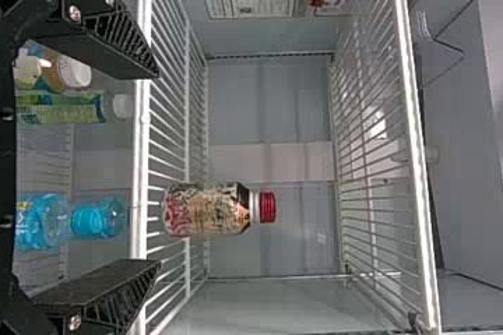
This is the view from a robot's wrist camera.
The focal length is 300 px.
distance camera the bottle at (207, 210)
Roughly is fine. The bottle at (207, 210) sits about 34 centimeters away.
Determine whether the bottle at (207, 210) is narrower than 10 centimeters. yes
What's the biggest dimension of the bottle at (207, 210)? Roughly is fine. About 13 centimeters, I think.
